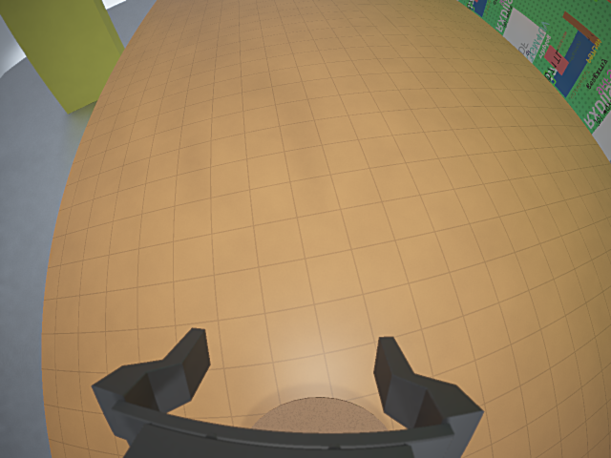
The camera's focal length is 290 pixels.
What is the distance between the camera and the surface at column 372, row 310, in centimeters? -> 19 cm.
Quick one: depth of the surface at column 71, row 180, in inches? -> 10 in.
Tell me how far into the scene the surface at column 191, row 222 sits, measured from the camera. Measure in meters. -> 0.22 m.
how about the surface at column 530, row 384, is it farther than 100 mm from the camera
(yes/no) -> Yes.
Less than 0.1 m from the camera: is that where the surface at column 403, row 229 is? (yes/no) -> No.
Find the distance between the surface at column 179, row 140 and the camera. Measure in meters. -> 0.27 m.
